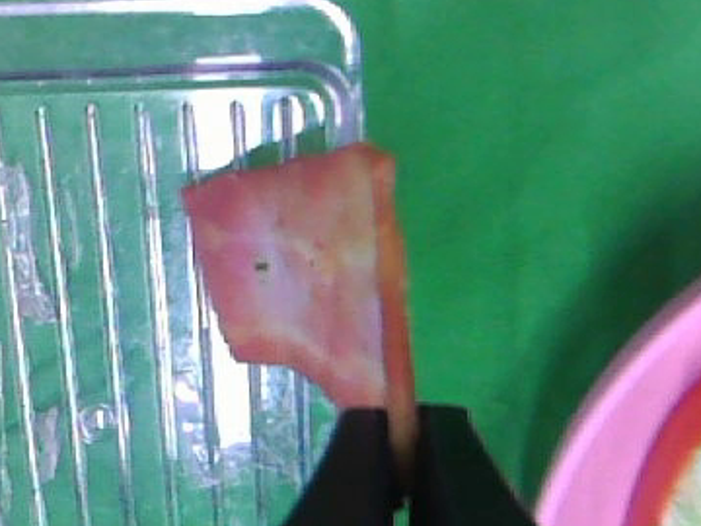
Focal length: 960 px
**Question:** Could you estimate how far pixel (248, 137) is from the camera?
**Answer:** 8.7 inches

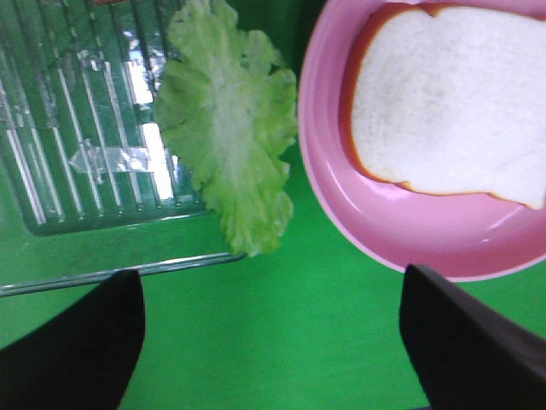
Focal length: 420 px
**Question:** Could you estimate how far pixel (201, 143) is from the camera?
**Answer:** 8.9 inches

